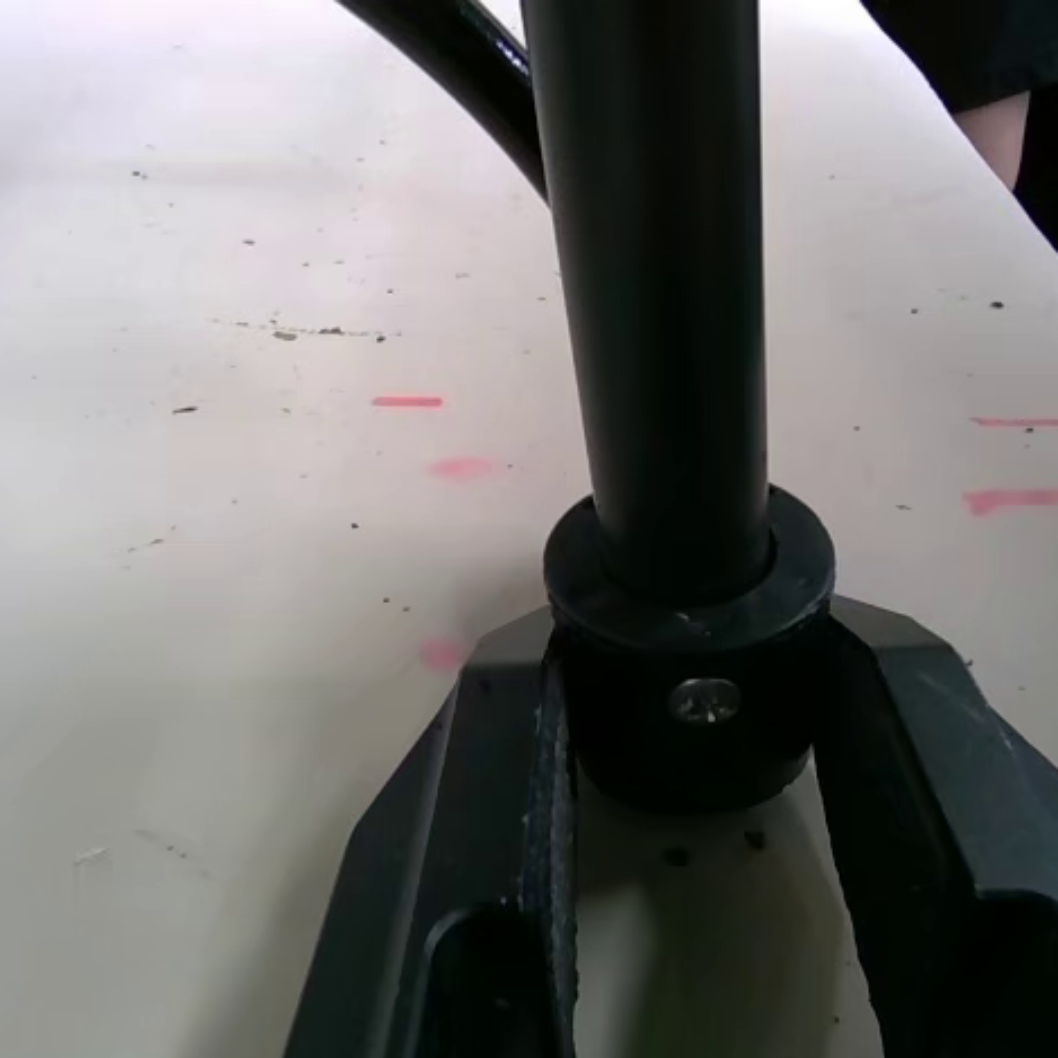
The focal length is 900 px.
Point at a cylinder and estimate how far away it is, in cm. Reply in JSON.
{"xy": [648, 84], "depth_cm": 5.9}
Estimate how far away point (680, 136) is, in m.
0.061
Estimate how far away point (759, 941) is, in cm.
8.8
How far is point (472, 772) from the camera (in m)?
0.067
